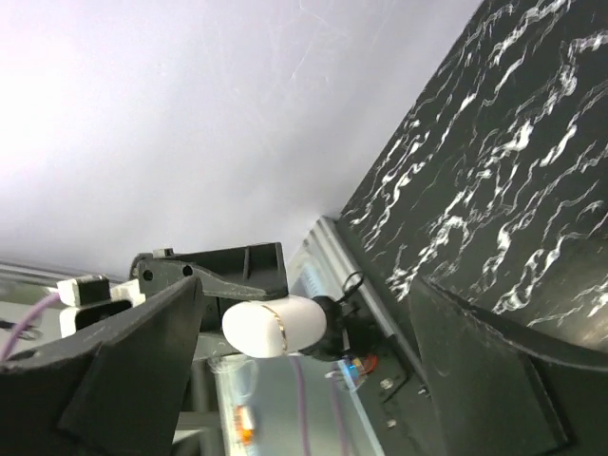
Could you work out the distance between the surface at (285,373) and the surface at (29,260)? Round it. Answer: Between the surface at (285,373) and the surface at (29,260), the distance is 22 in.
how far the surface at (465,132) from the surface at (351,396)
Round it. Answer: A straight line from the surface at (465,132) to the surface at (351,396) would be 18 in long.
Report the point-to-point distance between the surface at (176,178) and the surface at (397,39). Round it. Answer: Taking depth into account, the surface at (176,178) and the surface at (397,39) are 18 in apart.
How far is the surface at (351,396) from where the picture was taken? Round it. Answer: The camera is separated from the surface at (351,396) by 24 in.
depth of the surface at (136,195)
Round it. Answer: Judging by eye, the surface at (136,195) is 27 in from the camera.
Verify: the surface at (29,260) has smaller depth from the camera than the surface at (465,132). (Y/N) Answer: N
